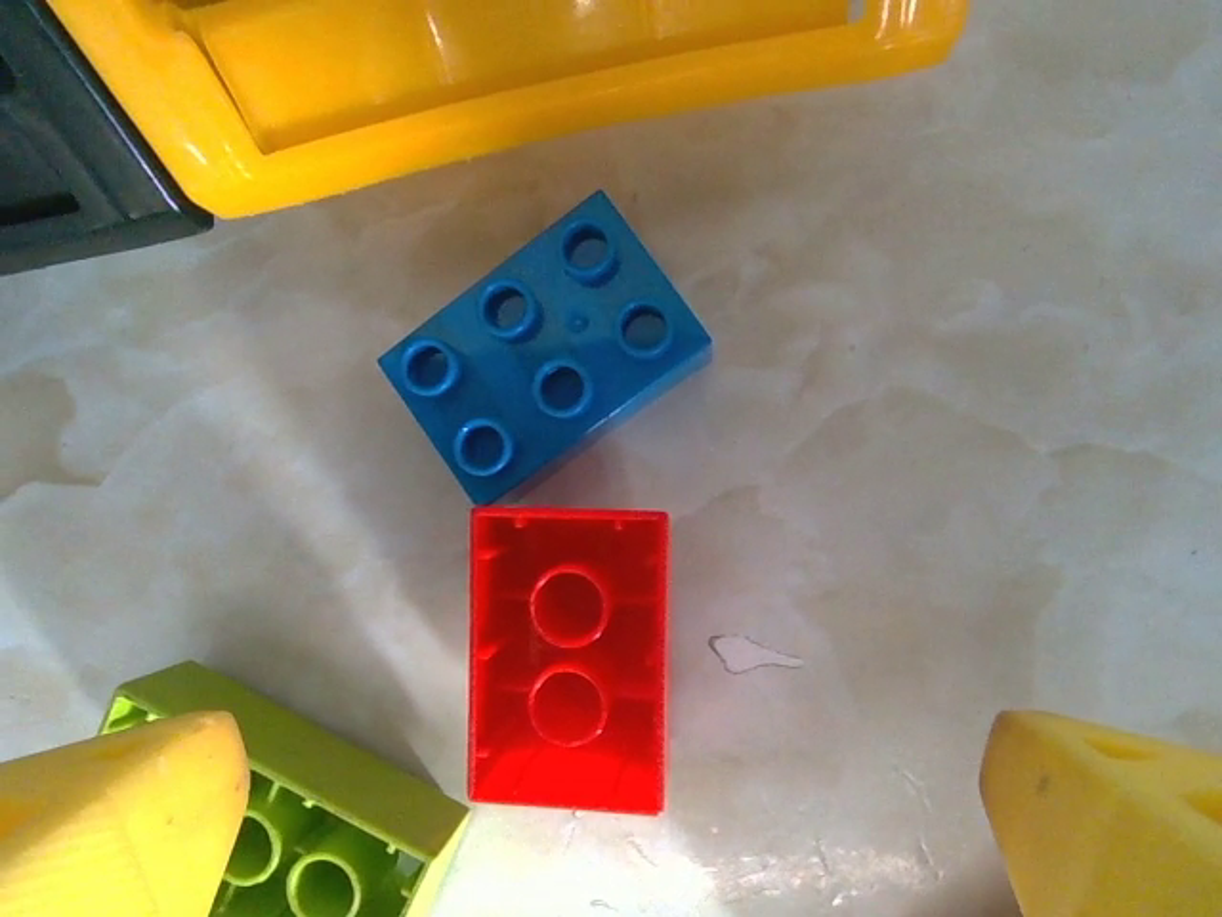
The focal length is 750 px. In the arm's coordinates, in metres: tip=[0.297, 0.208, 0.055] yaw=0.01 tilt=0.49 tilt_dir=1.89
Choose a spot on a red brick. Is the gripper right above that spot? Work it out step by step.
Red brick: pixel (569, 660)
Where the gripper would land: (642, 689)
Gap right in the picture ≈ -0.011 m
Gap up in the picture ≈ 0.005 m
Picture right, in the arm's axes = (cos(yaw), sin(yaw)) = (cos(0.01), sin(0.01)) = (1.000, 0.010)
Picture up, in the arm's axes = (-sin(yaw), cos(yaw)) = (-0.010, 1.000)
Move = gap right × picture right + gap up × picture up = -0.011 × (1.000, 0.010) + 0.005 × (-0.010, 1.000) = (-0.011, 0.005) m
New position = tip + move = (0.297, 0.208) + (-0.011, 0.005) = (0.286, 0.213) m
Distance to move = √((-0.011)² + 0.005²) = 0.012 m
Lined up (within 0.02 m)? 0.012 < 0.02, so yes
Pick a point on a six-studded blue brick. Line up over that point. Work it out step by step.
Six-studded blue brick: pixel (545, 363)
Where the gripper would land: (642, 689)
Gap right in the picture ≈ -0.014 m
Gap up in the picture ≈ 0.052 m
Picture right, in the arm's axes = (cos(yaw), sin(yaw)) = (cos(0.01), sin(0.01)) = (1.000, 0.010)
Picture up, in the arm's axes = (-sin(yaw), cos(yaw)) = (-0.010, 1.000)
Move = gap right × picture right + gap up × picture up = -0.014 × (1.000, 0.010) + 0.052 × (-0.010, 1.000) = (-0.015, 0.052) m
New position = tip + move = (0.297, 0.208) + (-0.015, 0.052) = (0.282, 0.260) m
Distance to move = √((-0.015)² + 0.052²) = 0.054 m
Already lined up (within 0.02 m)? 0.054 ≥ 0.02, so no
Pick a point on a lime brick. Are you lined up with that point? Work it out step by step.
Lime brick: pixel (316, 822)
Where the gripper would land: (642, 689)
Gap right in the picture ≈ -0.059 m
Gap up in the picture ≈ -0.027 m
Picture right, in the arm's axes = (cos(yaw), sin(yaw)) = (cos(0.01), sin(0.01)) = (1.000, 0.010)
Picture up, in the arm's axes = (-sin(yaw), cos(yaw)) = (-0.010, 1.000)
Move = gap right × picture right + gap up × picture up = -0.059 × (1.000, 0.010) + (-0.027) × (-0.010, 1.000) = (-0.059, -0.028) m
New position = tip + move = (0.297, 0.208) + (-0.059, -0.028) = (0.238, 0.180) m
Distance to move = √((-0.059)² + (-0.028)²) = 0.065 m
Lined up (within 0.02 m)? 0.065 ≥ 0.02, so no
